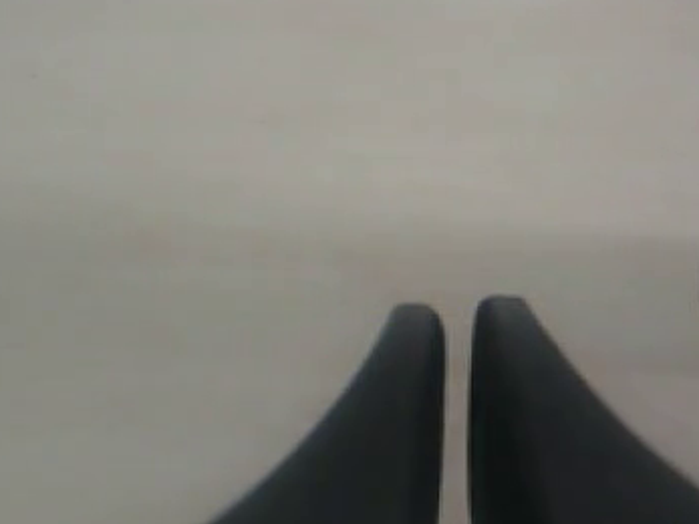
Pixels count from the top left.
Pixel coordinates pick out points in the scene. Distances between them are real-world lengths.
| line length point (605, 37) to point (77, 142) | 30.0 cm |
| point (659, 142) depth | 47.3 cm |
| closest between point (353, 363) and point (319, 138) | point (353, 363) |
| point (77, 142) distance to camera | 48.6 cm |
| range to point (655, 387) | 34.9 cm |
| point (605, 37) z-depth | 56.6 cm |
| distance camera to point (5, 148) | 48.5 cm |
